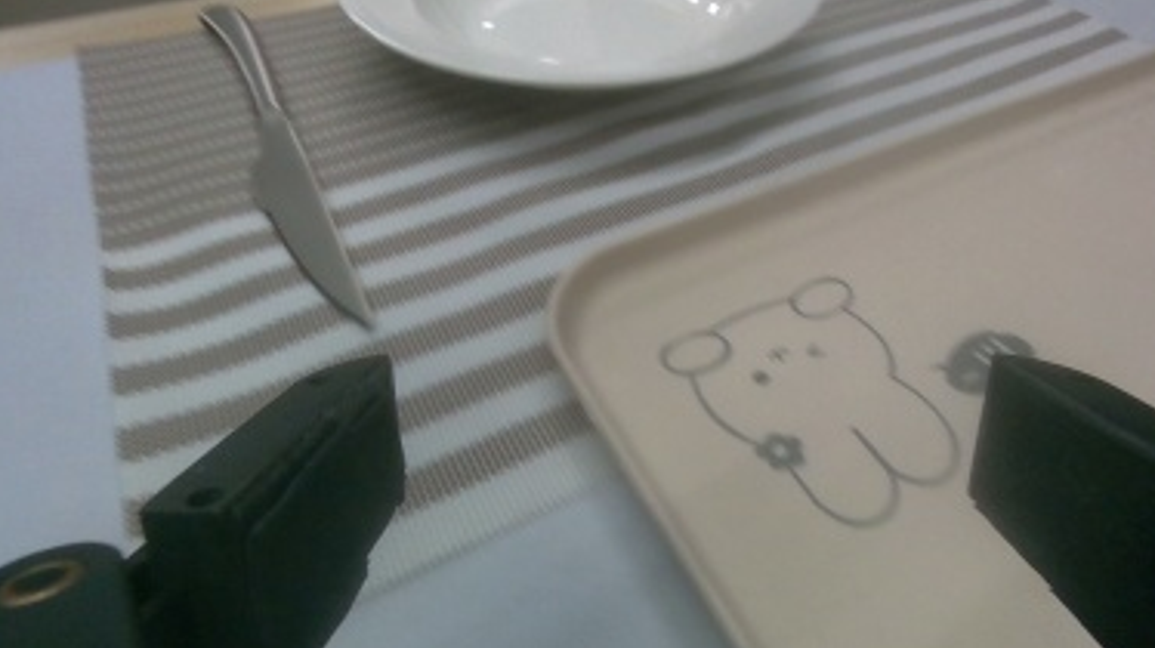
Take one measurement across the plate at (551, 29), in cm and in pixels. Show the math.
True size ~ 16.2 cm
Edges: (365, 30), (798, 30)
Size in the image = 798 - 365 = 433 px
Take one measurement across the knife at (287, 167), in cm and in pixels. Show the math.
True size ~ 2.0 cm
Edges: (254, 181), (308, 159)
Size in the image = sqrt((308 - 254)**2 + (181 - 159)**2) = 58 px
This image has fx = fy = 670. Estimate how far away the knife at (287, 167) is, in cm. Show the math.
Depth = focal length * true size / size in the image = 670 * 2.0 / 58 = 23.1 cm
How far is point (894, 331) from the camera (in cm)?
20.3
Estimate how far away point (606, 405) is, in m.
0.184
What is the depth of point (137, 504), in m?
0.163
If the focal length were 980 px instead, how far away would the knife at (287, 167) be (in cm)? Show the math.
Depth = focal length * true size / size in the image = 980 * 2.0 / 58 = 33.8 cm
